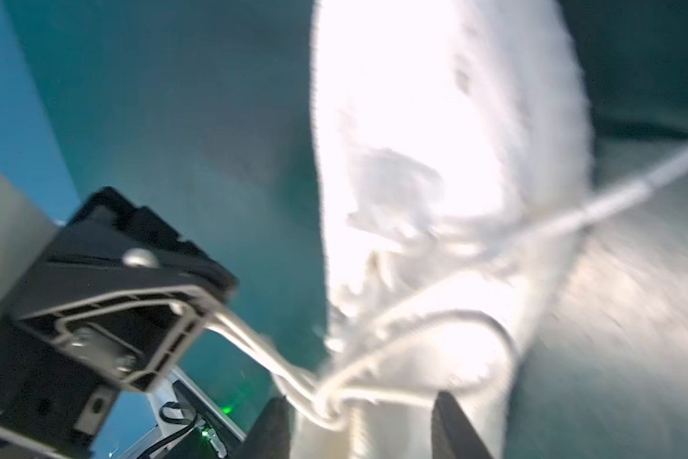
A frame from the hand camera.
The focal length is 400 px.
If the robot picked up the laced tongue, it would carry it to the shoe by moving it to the right in the frame.
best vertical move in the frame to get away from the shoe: down
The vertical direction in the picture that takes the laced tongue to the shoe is up.
